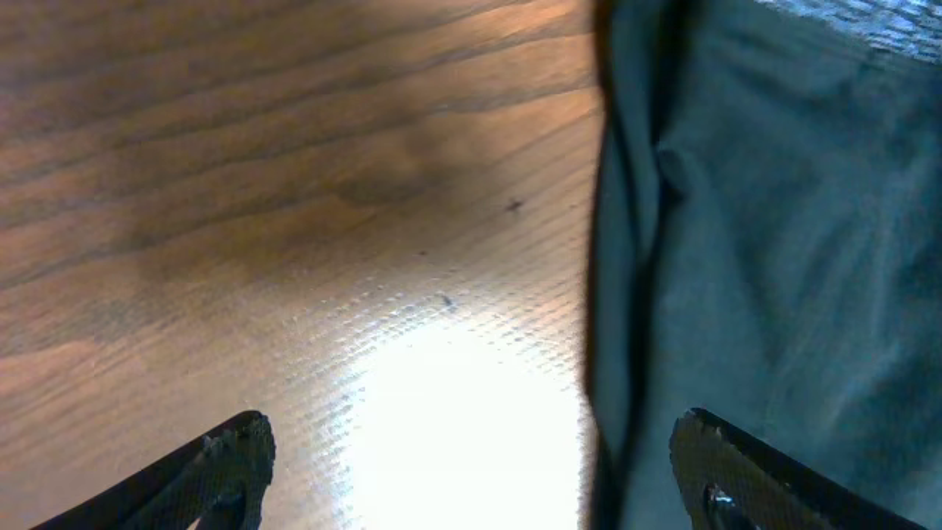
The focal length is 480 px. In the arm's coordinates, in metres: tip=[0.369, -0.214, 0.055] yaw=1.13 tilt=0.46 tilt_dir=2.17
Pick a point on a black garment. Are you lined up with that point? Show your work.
Black garment: pixel (767, 258)
Spot straight below the gripper: (425, 356)
Offset right in the image ≈ 0.131 m
Offset up in the image ≈ 0.032 m
Image right, in the arm's axes = (cos(yaw), sin(yaw)) = (cos(1.13), sin(1.13)) = (0.427, 0.904)
Image up, in the arm's axes = (-sin(yaw), cos(yaw)) = (-0.904, 0.427)
Move = offset right × image right + offset up × image up = 0.131 × (0.427, 0.904) + 0.032 × (-0.904, 0.427) = (0.027, 0.132) m
New position = tip + move = (0.369, -0.214) + (0.027, 0.132) = (0.396, -0.082) m
Distance to move = √(0.027² + 0.132²) = 0.135 m
Lined up (within 0.02 m)? 0.135 ≥ 0.02, so no
